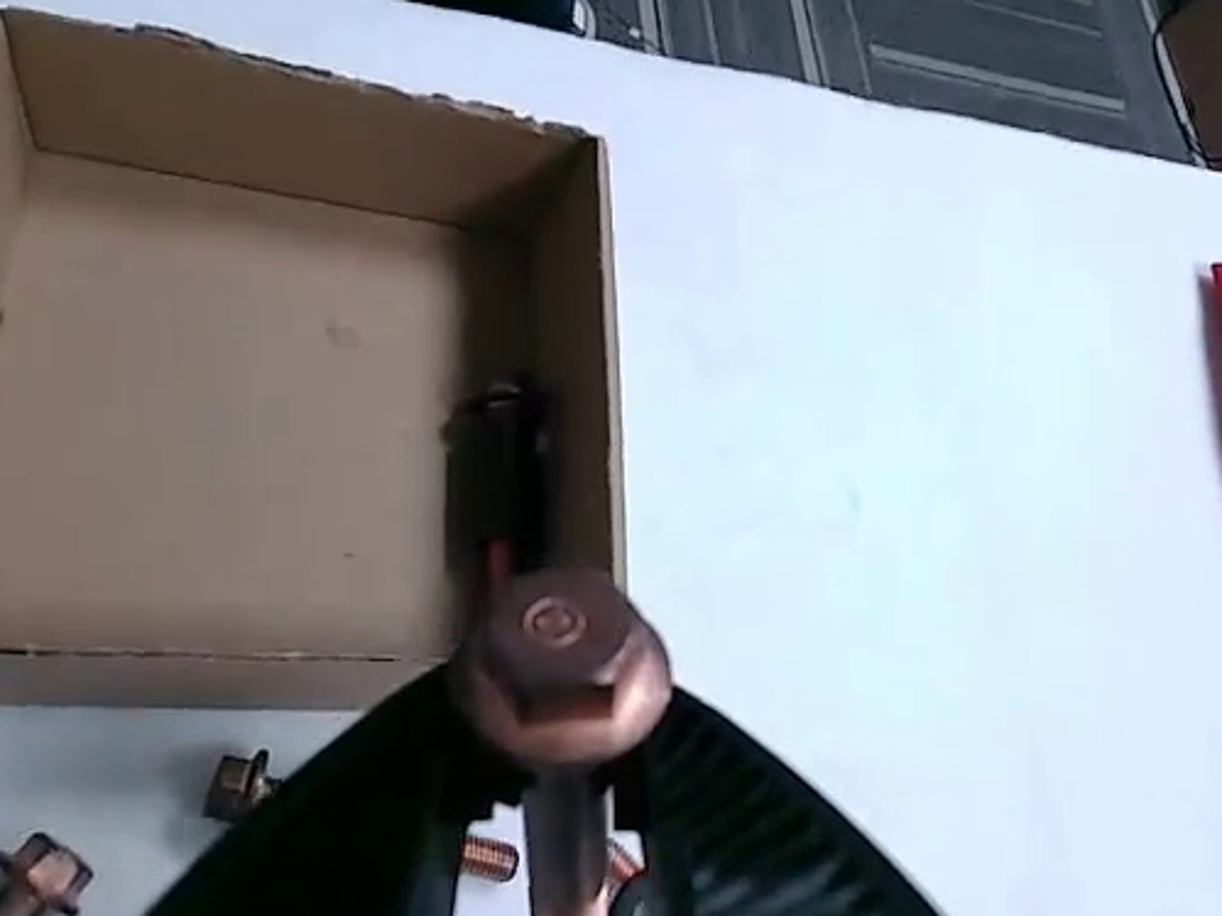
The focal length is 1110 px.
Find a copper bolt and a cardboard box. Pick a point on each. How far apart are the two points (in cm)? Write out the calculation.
Copper bolt: at (45, 873), depth ~ 24.9 cm
Cardboard box: at (219, 285), depth ~ 33.0 cm
Gap across the image ~ 15.0 cm
Depth gap = 33.0 - 24.9 = 8.1 cm
Straight-line distance = sqrt(gap across the image**2 + depth gap**2) = sqrt(15.0**2 + 8.1**2) = 17.0 cm
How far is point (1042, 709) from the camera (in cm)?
37.4
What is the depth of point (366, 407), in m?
0.333
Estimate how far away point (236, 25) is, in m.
0.370
